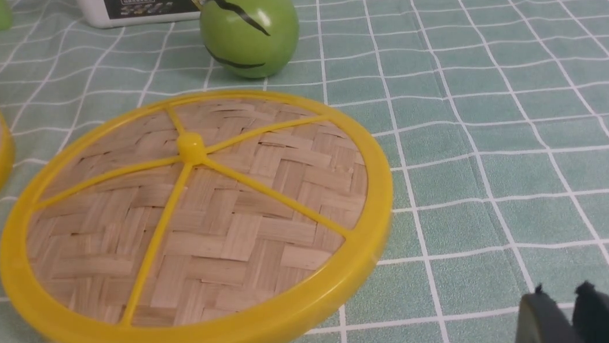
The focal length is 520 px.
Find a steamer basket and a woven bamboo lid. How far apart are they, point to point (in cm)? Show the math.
Steamer basket: at (198, 227), depth ≈ 26.8 cm
Woven bamboo lid: at (244, 243), depth ≈ 26.2 cm
Difference across the image ≈ 2.6 cm
Depth difference = 26.8 - 26.2 = 0.6 cm
Total distance = √(difference across the image² + depth difference²) = √(2.6² + 0.6²) = 2.7 cm
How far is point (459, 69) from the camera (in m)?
0.427
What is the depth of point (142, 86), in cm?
43.3
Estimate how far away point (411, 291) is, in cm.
27.2
